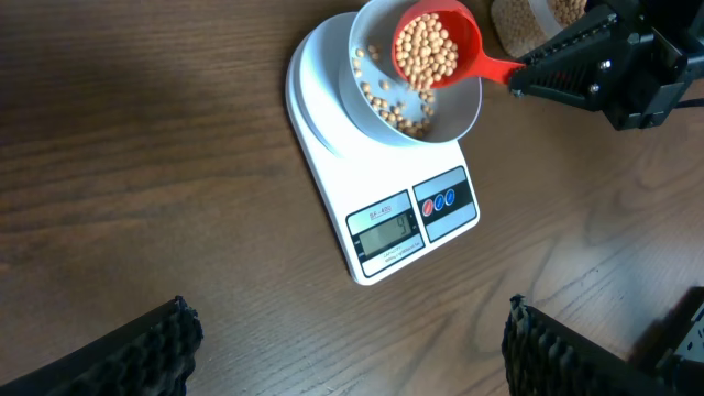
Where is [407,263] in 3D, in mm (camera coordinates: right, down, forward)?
(49, 60, 332)

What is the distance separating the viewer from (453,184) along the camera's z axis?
1.136 feet

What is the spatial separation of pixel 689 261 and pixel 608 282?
223 mm

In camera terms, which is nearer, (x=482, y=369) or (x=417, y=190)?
(x=417, y=190)

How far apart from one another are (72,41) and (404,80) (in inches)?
9.62

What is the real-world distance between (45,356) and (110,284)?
0.163 ft

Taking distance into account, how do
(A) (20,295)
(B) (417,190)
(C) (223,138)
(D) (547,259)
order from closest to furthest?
(A) (20,295) < (C) (223,138) < (B) (417,190) < (D) (547,259)

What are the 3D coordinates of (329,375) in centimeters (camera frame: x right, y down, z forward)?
(-2.0, 14.0, 28.1)

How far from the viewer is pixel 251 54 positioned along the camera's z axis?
0.984ft

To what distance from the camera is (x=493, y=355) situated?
357 mm

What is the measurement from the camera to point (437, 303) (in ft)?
1.11

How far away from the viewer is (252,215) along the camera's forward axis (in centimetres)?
27.7

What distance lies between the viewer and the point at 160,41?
26.9 centimetres

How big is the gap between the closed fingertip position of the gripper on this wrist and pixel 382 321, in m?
0.23

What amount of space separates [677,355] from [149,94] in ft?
2.21

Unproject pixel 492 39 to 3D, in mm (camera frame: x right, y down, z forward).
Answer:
(171, -198, 442)

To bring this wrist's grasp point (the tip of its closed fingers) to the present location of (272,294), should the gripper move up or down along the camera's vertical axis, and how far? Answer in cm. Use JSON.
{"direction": "down", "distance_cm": 4.0}

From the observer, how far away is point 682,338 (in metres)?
0.48

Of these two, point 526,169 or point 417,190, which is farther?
point 526,169

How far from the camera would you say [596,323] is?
437mm

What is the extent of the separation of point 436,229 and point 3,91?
330 millimetres

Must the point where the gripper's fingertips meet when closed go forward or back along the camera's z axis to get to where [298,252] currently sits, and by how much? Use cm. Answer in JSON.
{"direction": "forward", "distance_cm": 19.3}

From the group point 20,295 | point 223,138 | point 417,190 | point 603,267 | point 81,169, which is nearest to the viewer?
point 20,295

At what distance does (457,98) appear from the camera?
0.30 meters

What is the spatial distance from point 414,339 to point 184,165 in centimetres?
24.1

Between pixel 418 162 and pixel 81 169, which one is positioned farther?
pixel 418 162

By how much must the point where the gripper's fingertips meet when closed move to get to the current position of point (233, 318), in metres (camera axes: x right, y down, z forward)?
(-0.087, 0.054, 0.163)
